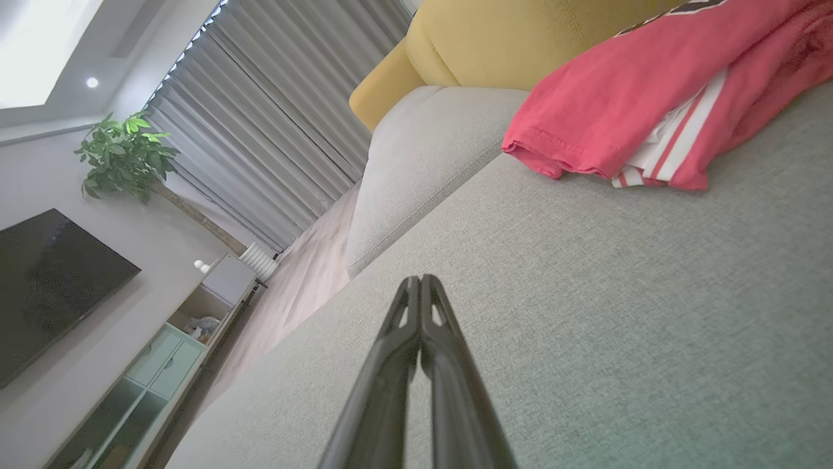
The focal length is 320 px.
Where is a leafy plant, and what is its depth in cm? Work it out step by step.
Position in the image: (123, 154)
Edge pixels: (92, 197), (151, 127)
Size in pixels = √((151 - 92)² + (197 - 127)²) = 92 px
Real size ≈ 78.8 cm
Depth = focal length × real size / size in pixels = 320 × 78.8 / 92 = 274.1 cm
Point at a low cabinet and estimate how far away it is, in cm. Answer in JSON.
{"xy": [163, 365], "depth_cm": 192.6}
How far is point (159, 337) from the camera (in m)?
2.009
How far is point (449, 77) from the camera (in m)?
1.495
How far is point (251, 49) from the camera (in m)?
3.019
